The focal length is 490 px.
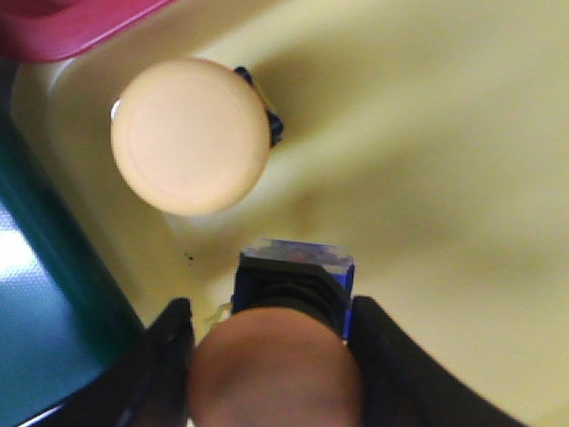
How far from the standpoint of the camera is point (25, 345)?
0.138 m

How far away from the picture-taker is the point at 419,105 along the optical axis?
199mm

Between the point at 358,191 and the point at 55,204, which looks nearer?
the point at 55,204

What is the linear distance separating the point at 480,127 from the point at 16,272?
172mm

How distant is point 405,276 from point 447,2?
10.9 cm

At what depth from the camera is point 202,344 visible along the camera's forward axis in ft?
0.324

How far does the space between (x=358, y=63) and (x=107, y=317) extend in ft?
0.429

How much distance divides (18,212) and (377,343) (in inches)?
3.99

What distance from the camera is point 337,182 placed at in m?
0.203

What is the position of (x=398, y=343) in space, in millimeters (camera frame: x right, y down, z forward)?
(21, 24, 93)

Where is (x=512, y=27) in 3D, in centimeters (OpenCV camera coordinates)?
(8.8, -7.2, 19.4)

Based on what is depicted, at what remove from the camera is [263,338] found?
3.74 inches

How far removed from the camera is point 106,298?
0.143 meters

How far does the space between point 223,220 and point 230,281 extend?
0.086 ft

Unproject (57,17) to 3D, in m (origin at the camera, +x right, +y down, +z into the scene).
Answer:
(-0.075, -0.065, 0.163)

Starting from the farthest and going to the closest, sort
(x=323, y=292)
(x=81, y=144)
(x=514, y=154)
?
(x=514, y=154), (x=81, y=144), (x=323, y=292)

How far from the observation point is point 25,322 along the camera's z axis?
0.137 metres

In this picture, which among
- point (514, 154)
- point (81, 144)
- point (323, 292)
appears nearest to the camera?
point (323, 292)

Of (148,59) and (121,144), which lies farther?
(148,59)

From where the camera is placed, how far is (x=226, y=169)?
0.124 m

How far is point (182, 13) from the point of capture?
17.3 centimetres

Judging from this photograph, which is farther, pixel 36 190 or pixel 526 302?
pixel 526 302

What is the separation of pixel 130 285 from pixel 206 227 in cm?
4.1
